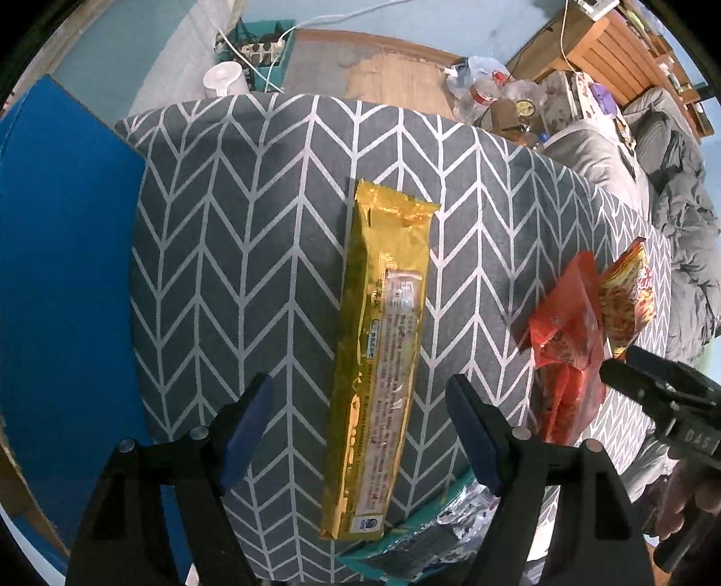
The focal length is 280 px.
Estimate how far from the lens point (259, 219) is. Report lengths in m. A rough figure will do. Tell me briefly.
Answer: About 0.14 metres.
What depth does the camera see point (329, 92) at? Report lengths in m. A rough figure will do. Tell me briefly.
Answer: 0.81 metres or so.
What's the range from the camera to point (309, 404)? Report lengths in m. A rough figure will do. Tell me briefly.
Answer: Its depth is about 0.15 metres.
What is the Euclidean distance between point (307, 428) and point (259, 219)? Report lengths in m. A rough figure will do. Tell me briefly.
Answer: I'd say 0.12 metres.
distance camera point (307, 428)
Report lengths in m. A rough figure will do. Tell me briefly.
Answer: Around 0.15 metres.
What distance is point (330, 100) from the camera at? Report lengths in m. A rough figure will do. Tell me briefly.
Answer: 0.14 metres or so.
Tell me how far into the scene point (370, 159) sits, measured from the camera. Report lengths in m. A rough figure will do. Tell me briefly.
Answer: I'd say 0.15 metres.
